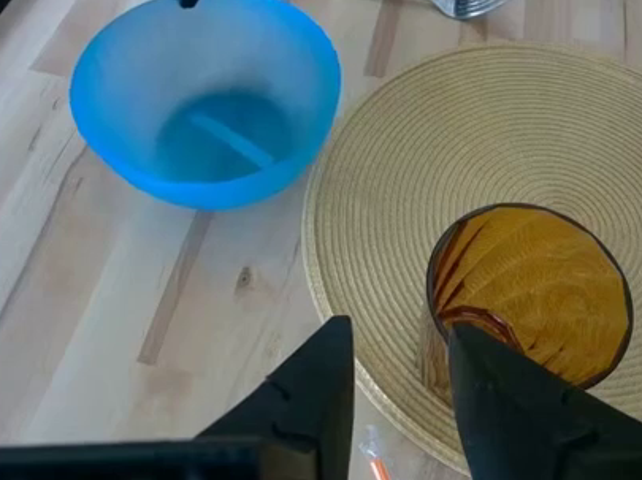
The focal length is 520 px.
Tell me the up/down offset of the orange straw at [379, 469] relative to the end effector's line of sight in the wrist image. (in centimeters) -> 18.5 cm down relative to the gripper axis.
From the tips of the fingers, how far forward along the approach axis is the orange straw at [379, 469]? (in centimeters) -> About 16.1 cm.
